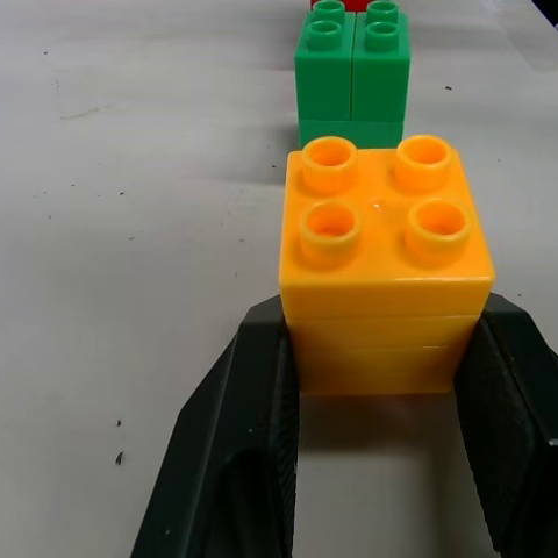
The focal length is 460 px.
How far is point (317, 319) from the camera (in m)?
0.075
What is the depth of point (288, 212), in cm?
8.0
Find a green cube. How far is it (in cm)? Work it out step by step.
Location: (323, 55)
Edges: (295, 58), (351, 61)
Apparent span = √((351 - 295)² + (61 - 58)²) = 56 px
True span ≈ 1.5 cm
Distance from the camera = focal length · true span / apparent span = 460 · 1.5 / 56 = 12.3 cm
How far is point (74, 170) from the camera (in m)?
0.143
